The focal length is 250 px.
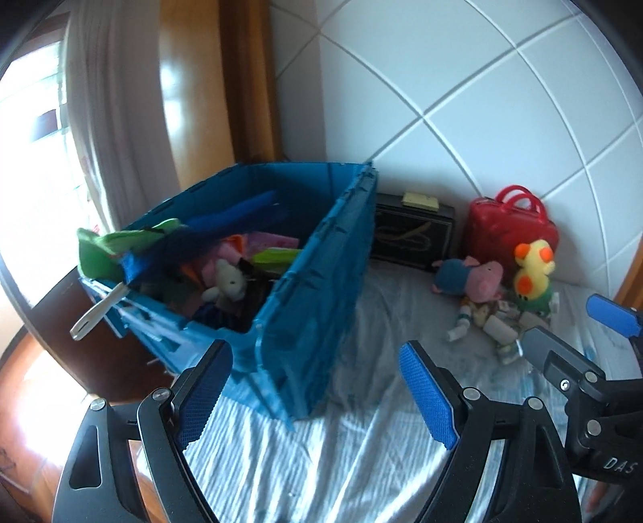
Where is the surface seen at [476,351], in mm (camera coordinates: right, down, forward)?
(346, 169, 441)

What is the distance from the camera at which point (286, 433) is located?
353mm

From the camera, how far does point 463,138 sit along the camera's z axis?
0.524m

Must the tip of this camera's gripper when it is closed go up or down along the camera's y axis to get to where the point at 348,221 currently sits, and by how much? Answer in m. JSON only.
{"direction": "up", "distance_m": 0.105}

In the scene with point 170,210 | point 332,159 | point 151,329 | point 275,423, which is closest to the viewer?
point 151,329

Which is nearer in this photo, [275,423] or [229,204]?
[275,423]

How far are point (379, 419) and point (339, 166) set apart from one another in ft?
1.883

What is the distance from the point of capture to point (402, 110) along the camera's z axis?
54.6 cm

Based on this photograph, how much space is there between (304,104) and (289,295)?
0.683m

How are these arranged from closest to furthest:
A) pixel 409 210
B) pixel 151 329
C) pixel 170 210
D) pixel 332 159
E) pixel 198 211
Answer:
pixel 151 329 < pixel 170 210 < pixel 198 211 < pixel 409 210 < pixel 332 159

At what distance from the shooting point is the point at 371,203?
0.475m

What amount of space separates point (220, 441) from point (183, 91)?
3.098 feet

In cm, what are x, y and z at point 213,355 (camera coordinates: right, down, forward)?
(-4.5, 3.5, 9.6)

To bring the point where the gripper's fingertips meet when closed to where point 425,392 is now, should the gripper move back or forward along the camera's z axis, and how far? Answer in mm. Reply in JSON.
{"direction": "back", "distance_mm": 48}

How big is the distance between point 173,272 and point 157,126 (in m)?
1.120

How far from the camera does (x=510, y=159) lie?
490 mm

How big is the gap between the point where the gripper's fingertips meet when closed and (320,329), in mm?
125

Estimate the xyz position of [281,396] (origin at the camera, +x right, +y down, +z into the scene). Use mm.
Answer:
(-32, 108, 199)

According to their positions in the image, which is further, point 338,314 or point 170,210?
point 170,210

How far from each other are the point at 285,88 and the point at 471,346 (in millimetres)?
871

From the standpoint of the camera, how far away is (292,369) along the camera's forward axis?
197 mm

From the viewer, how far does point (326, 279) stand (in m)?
0.241

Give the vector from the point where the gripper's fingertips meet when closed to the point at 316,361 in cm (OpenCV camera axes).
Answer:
(0.0, 6.4, 13.8)

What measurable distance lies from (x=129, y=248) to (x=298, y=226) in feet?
1.766

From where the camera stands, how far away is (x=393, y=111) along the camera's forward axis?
55.8 cm

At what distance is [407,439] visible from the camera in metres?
0.324

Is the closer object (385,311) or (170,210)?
(170,210)
